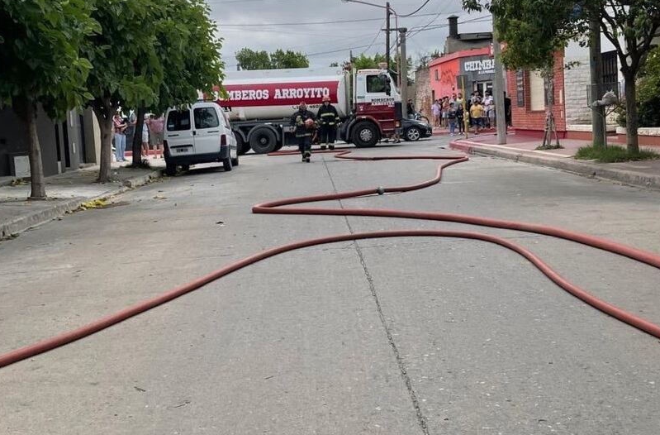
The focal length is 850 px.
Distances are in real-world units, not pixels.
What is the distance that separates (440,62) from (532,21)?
43.0 meters

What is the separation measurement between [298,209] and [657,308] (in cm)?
641

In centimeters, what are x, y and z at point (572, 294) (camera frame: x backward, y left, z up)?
(-658, -183, -58)

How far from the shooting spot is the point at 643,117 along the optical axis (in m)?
22.8

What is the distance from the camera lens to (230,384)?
4.72 m

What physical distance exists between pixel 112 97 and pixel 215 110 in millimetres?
3338

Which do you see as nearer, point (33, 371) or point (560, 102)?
point (33, 371)

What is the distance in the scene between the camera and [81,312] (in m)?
6.69

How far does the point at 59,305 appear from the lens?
276 inches

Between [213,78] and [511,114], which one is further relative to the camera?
[511,114]

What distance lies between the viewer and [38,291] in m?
7.72

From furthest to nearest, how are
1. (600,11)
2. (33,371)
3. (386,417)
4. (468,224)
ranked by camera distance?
(600,11), (468,224), (33,371), (386,417)

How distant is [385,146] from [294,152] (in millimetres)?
3589

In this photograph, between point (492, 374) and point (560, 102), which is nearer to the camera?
point (492, 374)

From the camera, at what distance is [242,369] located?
197 inches

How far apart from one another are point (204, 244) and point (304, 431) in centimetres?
598

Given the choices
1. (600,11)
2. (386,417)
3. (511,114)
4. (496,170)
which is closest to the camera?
(386,417)

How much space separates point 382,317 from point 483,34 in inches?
2682

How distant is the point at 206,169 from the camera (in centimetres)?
2516

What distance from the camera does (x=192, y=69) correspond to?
24.8 m

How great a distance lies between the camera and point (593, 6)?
1531 cm

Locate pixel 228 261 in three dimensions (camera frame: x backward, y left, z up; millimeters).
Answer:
(-8503, 1015, -441)

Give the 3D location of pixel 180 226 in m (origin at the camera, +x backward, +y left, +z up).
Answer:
(-11.68, 2.06, -0.12)
